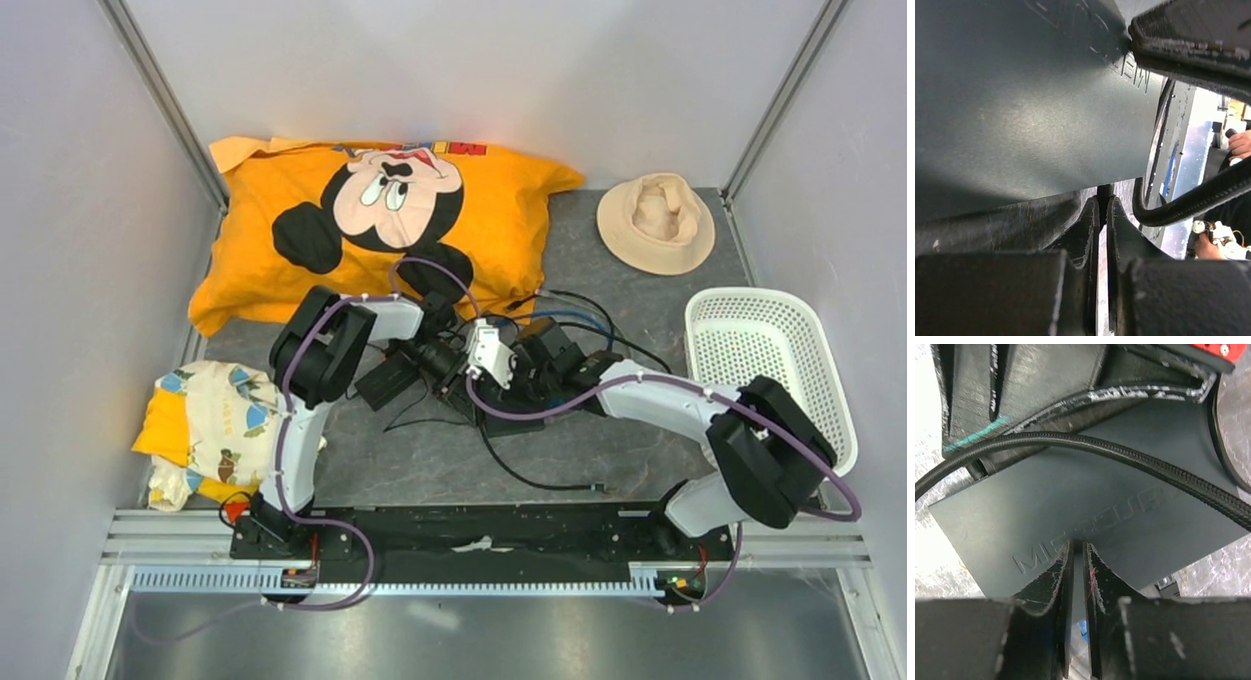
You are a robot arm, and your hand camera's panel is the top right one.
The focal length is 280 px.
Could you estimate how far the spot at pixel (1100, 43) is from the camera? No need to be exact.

Around 3 inches.

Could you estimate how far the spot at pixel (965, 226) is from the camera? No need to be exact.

Around 3 inches.

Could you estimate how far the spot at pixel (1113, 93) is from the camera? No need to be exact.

Around 4 inches.

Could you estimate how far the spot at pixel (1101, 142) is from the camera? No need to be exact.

Around 4 inches.

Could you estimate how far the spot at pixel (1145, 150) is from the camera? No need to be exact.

Around 6 inches.

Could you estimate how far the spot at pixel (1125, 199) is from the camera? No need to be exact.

Around 9 inches.

